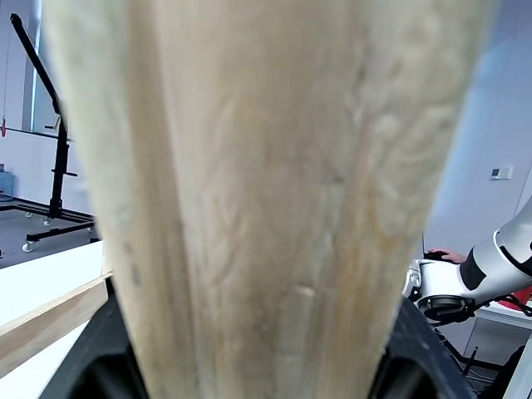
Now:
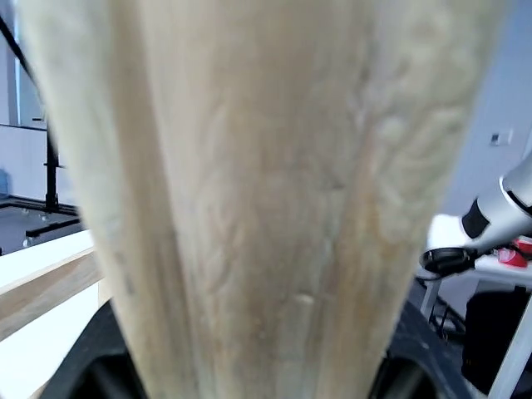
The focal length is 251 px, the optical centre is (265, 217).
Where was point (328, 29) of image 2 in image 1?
moved
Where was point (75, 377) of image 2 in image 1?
on the gripper
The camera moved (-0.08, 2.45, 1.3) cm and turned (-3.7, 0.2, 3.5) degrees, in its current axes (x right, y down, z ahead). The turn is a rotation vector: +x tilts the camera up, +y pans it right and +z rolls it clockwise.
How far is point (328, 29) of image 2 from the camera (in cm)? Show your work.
Match in image 1: it moved, so can't triangulate
Depth: about 5.2 cm
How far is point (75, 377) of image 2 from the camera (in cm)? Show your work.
Match in image 1: it moves with the camera, so can't triangulate
Depth: about 6.2 cm
